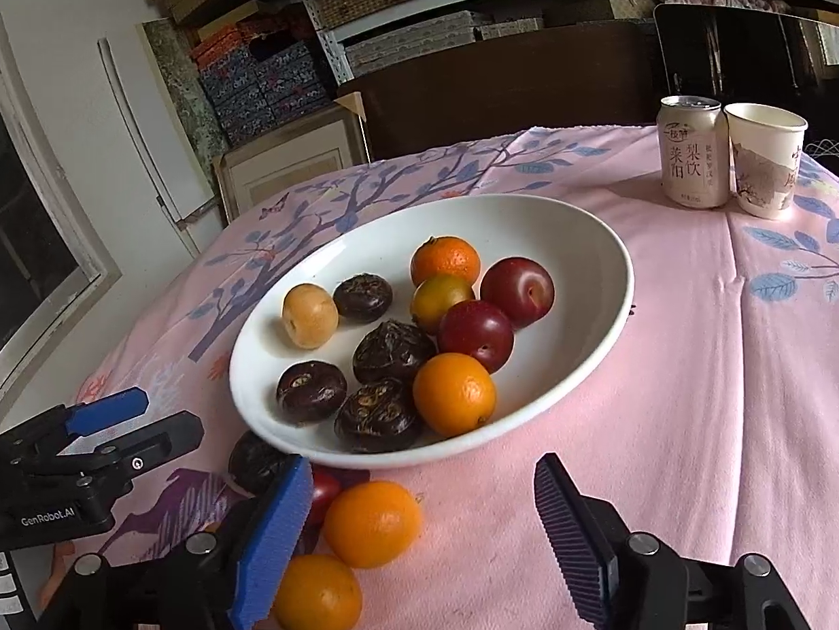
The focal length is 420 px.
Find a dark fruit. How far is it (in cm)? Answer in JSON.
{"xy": [473, 328], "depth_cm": 19.8}
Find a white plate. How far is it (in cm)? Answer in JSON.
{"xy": [586, 260], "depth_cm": 24.8}
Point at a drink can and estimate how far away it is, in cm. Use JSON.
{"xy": [692, 125], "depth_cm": 23.9}
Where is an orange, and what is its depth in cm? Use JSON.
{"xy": [374, 521], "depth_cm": 15.4}
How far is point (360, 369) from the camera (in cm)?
22.3
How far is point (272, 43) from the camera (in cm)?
117.0
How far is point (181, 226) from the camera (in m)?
1.30
